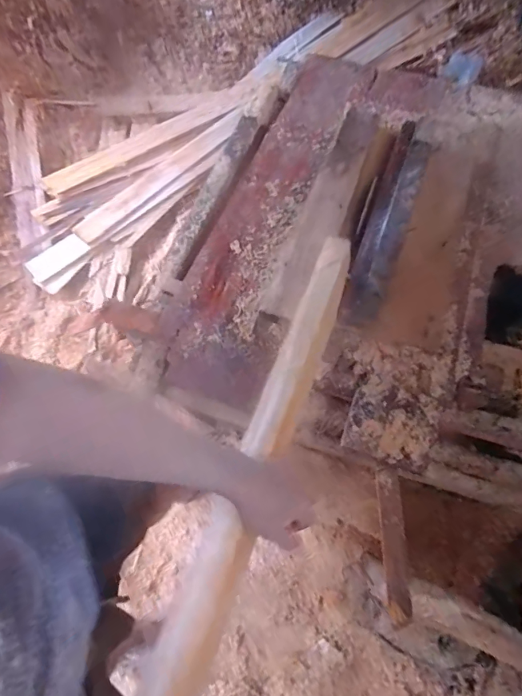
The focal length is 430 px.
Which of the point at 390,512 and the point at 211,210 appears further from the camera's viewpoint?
the point at 211,210

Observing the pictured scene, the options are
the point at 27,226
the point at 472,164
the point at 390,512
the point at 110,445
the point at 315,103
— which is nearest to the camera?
the point at 110,445

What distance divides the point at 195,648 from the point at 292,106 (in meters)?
1.22

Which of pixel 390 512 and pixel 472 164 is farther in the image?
pixel 472 164

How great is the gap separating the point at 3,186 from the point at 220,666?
168.0 centimetres

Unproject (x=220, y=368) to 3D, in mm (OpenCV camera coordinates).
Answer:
(-75, 38, 782)

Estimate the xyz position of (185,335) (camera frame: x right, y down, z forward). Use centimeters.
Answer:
(-14.3, -2.3, 81.2)

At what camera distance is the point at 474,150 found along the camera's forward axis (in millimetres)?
1049

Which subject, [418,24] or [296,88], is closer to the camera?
[296,88]

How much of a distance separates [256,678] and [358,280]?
0.96m

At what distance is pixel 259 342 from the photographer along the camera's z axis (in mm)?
804

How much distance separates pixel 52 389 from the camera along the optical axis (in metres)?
0.32

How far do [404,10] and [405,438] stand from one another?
8.098 ft

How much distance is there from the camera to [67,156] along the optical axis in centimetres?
161.8

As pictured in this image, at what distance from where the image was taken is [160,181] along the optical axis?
5.300 feet

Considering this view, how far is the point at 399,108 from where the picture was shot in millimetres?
1135

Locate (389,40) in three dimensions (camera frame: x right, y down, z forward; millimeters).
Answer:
(618, -1483, 2056)

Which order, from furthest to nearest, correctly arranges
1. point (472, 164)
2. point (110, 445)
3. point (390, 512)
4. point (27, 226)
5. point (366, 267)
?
point (27, 226) → point (472, 164) → point (366, 267) → point (390, 512) → point (110, 445)

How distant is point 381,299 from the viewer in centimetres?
79.6

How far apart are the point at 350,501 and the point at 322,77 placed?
3.727 ft

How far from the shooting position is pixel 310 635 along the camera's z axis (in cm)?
103.7

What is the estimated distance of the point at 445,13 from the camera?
221.4cm

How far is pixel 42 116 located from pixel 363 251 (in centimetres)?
149.6
